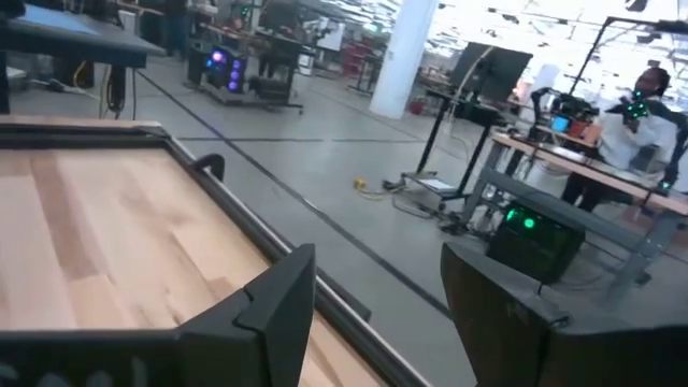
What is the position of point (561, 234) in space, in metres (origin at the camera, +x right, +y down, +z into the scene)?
(1.558, 0.286, 2.484)

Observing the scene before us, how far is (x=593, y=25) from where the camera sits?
4363 millimetres

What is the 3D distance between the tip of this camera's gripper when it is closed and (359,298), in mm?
1951

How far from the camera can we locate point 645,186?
2.36 meters

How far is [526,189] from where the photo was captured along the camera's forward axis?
279.8cm

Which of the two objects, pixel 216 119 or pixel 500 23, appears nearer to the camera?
pixel 216 119

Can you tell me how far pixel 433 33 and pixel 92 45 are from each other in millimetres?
5142

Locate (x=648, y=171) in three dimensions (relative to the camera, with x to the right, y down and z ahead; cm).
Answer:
(227.1, -17.6, 257.6)

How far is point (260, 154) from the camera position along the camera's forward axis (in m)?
3.54

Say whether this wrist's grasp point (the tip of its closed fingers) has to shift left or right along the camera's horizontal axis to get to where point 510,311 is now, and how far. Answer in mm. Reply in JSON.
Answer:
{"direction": "right", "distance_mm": 22}

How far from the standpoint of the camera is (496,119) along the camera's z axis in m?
3.14

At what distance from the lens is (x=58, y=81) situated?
3.19 meters

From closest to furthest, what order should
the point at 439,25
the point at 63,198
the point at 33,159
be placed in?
the point at 63,198
the point at 33,159
the point at 439,25

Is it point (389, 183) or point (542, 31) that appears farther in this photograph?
point (542, 31)

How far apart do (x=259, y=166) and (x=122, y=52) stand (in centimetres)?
228.8

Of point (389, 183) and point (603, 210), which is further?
point (389, 183)

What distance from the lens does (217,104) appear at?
461.2 cm

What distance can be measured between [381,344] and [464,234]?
2.95 meters

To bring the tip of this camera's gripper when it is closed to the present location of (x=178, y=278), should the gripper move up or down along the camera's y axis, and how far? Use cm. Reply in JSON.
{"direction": "down", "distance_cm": 8.5}

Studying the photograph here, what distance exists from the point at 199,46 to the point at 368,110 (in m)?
3.00

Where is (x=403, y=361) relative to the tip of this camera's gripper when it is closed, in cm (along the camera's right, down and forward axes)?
(5.7, 17.2, 28.7)

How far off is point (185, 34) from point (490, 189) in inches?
176.11

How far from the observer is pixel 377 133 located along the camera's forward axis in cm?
555.4

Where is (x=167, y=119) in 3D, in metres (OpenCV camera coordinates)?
(-1.852, -0.784, 3.622)

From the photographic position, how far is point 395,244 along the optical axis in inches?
104.94

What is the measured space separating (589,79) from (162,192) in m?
4.26

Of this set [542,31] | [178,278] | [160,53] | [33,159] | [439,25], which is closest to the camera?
[178,278]
